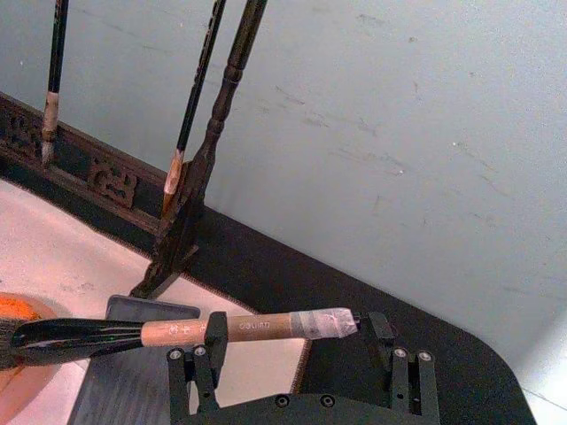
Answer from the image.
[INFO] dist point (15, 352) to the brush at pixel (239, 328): 12 cm
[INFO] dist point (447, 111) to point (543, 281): 23 cm
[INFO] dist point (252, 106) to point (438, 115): 21 cm
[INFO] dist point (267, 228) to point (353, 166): 15 cm
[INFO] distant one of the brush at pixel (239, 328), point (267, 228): Point (267, 228)
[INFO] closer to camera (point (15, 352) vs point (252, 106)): Point (15, 352)
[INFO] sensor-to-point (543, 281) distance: 41 cm
